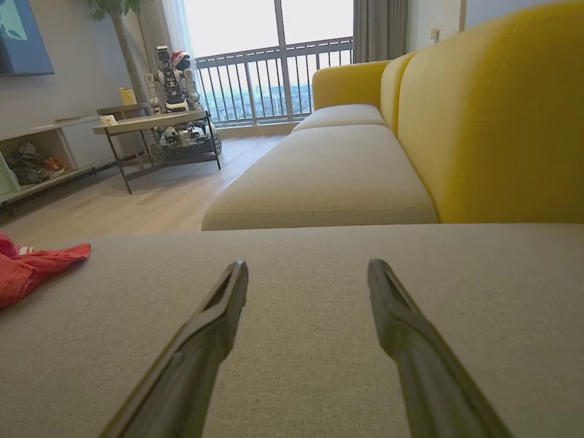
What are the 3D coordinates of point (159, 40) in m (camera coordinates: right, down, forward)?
(-1.551, -2.094, 3.701)

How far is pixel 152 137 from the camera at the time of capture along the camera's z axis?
312.3 cm

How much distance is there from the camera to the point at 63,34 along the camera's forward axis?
8.889ft

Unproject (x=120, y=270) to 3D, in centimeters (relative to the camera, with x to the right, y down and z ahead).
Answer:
(-24.3, 7.3, 42.8)

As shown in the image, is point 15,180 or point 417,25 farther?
point 417,25

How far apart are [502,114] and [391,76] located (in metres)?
1.48

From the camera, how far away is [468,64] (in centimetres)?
55.8

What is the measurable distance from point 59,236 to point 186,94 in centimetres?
182.2

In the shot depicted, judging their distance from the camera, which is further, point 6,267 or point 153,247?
point 153,247

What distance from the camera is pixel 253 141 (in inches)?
143.87

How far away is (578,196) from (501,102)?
0.22 m

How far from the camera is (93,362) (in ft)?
0.91

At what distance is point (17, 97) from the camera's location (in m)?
2.32

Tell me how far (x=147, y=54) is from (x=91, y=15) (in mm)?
674

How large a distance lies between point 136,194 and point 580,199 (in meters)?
2.31

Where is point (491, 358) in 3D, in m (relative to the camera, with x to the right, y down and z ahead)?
(0.160, 0.111, 0.223)

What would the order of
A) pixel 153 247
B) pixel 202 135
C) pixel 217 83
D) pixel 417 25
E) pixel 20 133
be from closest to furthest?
pixel 153 247, pixel 20 133, pixel 417 25, pixel 202 135, pixel 217 83

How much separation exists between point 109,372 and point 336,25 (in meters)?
4.03

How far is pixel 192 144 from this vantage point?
3028 mm

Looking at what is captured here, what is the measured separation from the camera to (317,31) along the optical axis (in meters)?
3.57

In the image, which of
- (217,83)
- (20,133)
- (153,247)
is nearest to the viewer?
(153,247)

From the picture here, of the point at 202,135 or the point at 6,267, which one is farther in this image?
the point at 202,135

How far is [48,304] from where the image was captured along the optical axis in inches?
14.77
